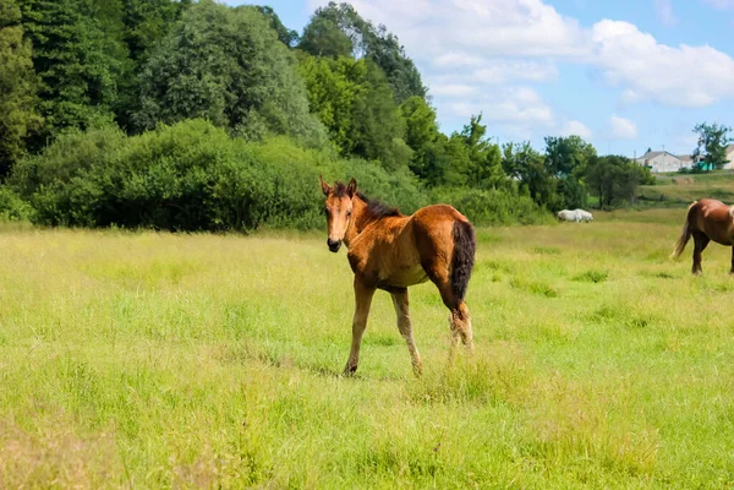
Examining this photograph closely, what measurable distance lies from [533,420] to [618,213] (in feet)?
215

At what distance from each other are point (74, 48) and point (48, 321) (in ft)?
152

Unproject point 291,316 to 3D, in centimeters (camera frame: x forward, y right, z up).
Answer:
(1221, -124, -118)

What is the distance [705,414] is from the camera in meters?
6.72

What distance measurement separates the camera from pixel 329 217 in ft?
30.9

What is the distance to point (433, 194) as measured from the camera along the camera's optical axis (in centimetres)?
6278

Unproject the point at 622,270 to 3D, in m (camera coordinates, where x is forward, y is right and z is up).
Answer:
(20.61, 7.09, -0.70)

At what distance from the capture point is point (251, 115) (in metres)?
46.7

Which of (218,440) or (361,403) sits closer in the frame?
(218,440)

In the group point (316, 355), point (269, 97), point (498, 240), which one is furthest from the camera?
point (269, 97)

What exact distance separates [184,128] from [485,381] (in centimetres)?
3315

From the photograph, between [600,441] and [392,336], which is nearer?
[600,441]

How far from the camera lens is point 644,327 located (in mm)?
12125

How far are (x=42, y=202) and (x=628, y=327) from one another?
34695mm

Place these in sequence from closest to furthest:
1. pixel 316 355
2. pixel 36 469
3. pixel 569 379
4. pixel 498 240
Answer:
pixel 36 469
pixel 569 379
pixel 316 355
pixel 498 240

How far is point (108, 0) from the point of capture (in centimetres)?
6222

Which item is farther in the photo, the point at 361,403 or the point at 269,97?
the point at 269,97

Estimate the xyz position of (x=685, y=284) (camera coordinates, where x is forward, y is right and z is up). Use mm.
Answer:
(16750, 7196, -898)

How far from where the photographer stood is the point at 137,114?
4756 centimetres

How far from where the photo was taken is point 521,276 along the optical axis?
18281mm

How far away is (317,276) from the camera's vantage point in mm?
16312

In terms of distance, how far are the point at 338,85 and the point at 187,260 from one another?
53.4 meters

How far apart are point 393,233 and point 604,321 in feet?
18.6
